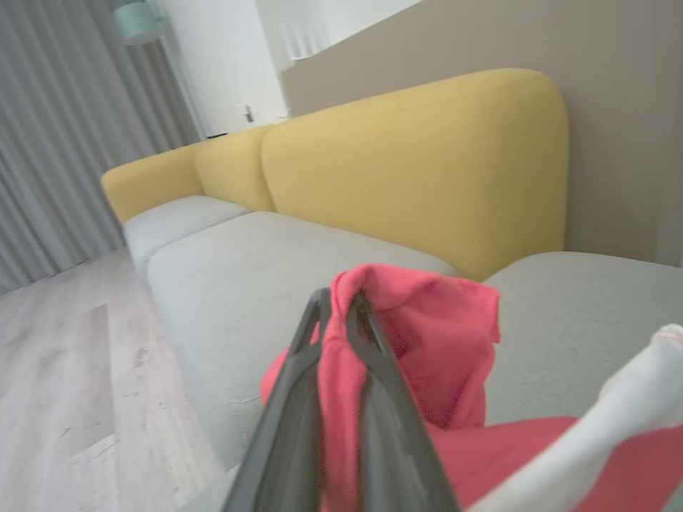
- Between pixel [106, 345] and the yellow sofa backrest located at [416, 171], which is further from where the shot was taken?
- I think pixel [106, 345].
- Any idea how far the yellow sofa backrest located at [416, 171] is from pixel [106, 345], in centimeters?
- About 149.5 centimeters apart.
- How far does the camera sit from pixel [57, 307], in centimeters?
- 207.6 centimeters or so.
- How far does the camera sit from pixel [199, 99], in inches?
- Its depth is about 111.4 inches.
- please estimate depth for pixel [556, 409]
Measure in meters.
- Maybe 0.331 meters.
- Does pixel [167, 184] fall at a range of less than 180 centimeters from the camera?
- no
